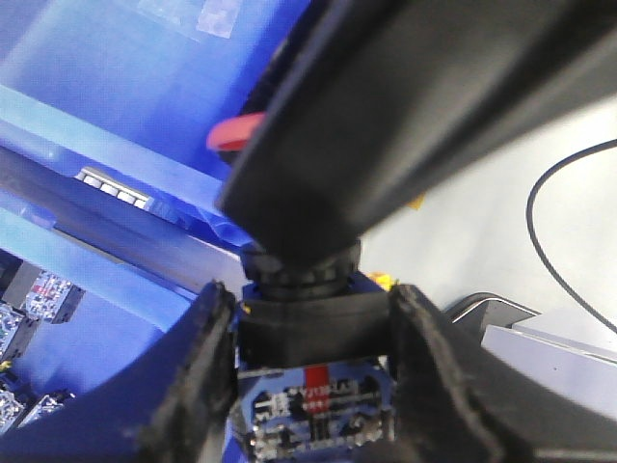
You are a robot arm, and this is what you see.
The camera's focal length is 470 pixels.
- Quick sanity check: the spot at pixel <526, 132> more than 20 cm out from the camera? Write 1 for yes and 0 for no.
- 0
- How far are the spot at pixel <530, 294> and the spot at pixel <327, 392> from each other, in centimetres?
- 111.7 cm
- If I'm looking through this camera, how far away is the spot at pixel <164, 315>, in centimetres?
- 20.4 cm
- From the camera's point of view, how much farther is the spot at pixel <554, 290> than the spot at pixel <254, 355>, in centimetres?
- 100.1 cm
